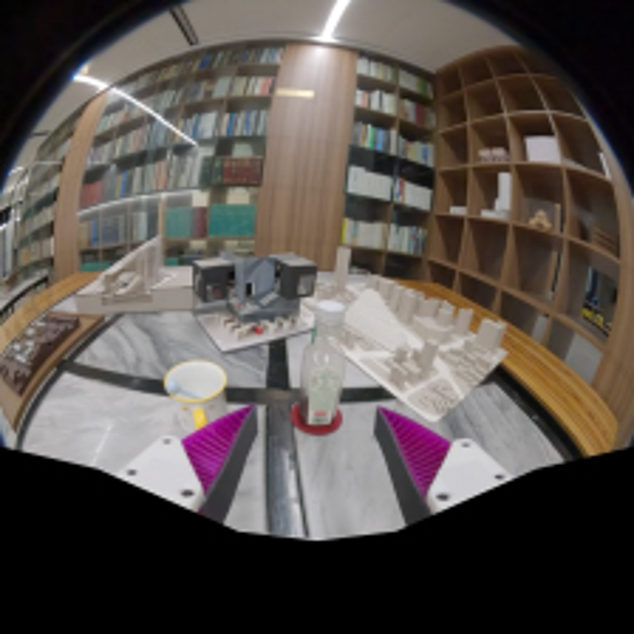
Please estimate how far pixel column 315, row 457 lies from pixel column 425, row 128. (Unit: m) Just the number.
2.88

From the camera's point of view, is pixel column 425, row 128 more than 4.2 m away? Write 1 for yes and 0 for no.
0

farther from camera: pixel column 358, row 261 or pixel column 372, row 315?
pixel column 358, row 261

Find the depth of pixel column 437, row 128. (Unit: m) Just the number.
1.83

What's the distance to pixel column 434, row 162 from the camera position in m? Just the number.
2.01

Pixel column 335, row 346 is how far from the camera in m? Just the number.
0.34

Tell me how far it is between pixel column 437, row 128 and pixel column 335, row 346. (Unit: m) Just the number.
2.85

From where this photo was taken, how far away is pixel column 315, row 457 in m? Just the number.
0.33

